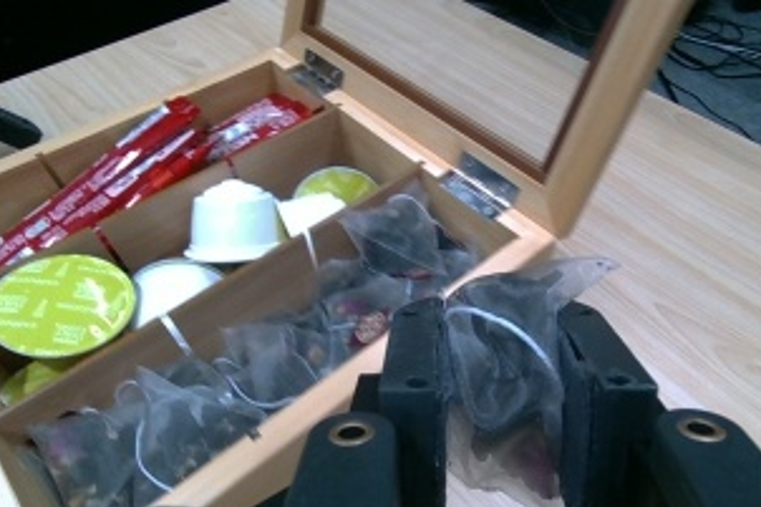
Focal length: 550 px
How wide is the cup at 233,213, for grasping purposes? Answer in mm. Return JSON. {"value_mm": 38}
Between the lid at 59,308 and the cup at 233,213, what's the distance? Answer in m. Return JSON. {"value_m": 0.081}
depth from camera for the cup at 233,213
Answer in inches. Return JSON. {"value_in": 10.1}
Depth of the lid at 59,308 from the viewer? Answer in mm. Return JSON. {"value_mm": 225}
